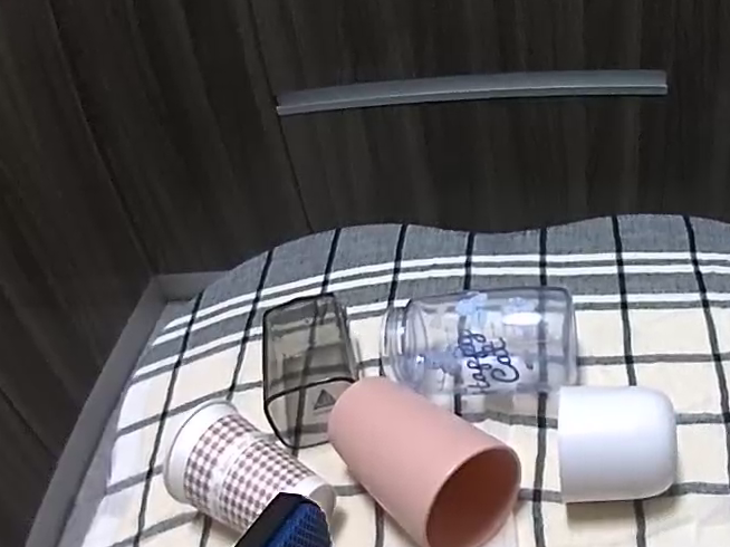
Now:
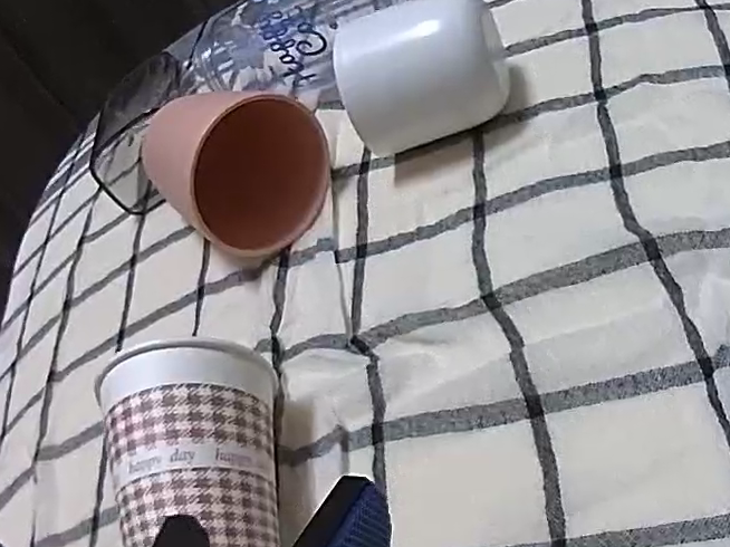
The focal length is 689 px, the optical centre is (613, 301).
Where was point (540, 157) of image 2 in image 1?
[689, 536]
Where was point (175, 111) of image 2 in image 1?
[381, 399]
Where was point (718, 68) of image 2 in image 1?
out of view
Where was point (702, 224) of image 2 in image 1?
out of view
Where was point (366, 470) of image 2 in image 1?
out of view
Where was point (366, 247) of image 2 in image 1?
out of view
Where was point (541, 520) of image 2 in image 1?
out of view
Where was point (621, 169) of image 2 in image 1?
out of view
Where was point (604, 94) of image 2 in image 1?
out of view
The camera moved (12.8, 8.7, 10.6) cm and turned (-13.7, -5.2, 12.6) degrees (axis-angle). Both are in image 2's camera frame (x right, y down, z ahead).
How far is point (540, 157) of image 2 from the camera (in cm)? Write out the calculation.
Same point in image 1: (689, 536)
Lens distortion: too large to triangulate
Estimated depth ≈ 28.9 cm
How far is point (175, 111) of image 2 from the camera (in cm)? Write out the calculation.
Same point in image 1: (381, 399)
Lens distortion: too large to triangulate
Estimated depth ≈ 28.0 cm
